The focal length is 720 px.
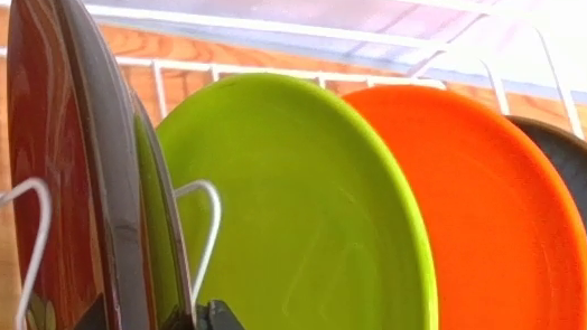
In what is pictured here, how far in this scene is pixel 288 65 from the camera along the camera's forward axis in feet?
1.269

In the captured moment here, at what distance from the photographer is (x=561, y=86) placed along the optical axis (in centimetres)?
43.7

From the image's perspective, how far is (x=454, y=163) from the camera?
255 millimetres

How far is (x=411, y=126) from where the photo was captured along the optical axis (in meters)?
0.265

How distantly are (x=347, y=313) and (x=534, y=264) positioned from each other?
0.065 meters

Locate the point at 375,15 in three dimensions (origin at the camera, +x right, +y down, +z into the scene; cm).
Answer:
(3.9, -7.4, 38.2)

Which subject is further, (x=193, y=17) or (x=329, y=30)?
(x=329, y=30)

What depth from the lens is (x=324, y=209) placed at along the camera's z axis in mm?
215

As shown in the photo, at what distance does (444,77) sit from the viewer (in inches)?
17.63

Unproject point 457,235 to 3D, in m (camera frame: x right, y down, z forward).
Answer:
(0.053, 0.024, 0.252)

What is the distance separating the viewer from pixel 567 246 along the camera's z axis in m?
0.229

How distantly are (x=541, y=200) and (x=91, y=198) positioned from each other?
0.517 feet

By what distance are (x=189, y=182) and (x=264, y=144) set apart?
30mm

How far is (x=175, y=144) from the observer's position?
0.822 ft

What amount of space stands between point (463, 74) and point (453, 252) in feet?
0.740

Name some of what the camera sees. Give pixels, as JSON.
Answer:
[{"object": "dark red plate", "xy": [72, 167]}]
